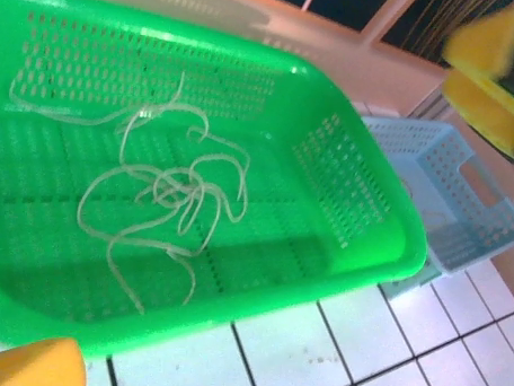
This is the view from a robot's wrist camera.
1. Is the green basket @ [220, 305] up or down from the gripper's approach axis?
For pointing at the green basket @ [220, 305], the required vertical shift in gripper coordinates is down.
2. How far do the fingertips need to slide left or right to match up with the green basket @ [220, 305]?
The lateral shift required before the jaws line up with the green basket @ [220, 305] is 0.044m left.
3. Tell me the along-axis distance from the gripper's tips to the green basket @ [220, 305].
The approach-axis offset between the TCP and the green basket @ [220, 305] is 0.126m.
